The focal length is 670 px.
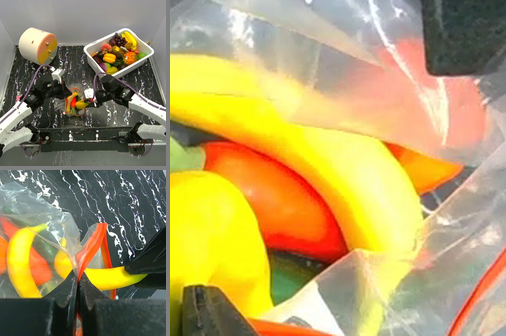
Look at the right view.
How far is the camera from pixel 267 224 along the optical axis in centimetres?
29.4

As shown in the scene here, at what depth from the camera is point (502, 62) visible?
0.174 m

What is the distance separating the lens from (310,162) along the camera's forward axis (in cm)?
29.2

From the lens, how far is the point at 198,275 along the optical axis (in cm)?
15.6

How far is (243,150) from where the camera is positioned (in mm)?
295

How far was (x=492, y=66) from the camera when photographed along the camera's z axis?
170mm

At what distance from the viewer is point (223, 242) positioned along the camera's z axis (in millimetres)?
172

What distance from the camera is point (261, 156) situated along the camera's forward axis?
0.297m

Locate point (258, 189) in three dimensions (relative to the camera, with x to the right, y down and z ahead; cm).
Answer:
(-3.4, 0.9, 29.1)

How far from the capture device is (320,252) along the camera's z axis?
0.310m
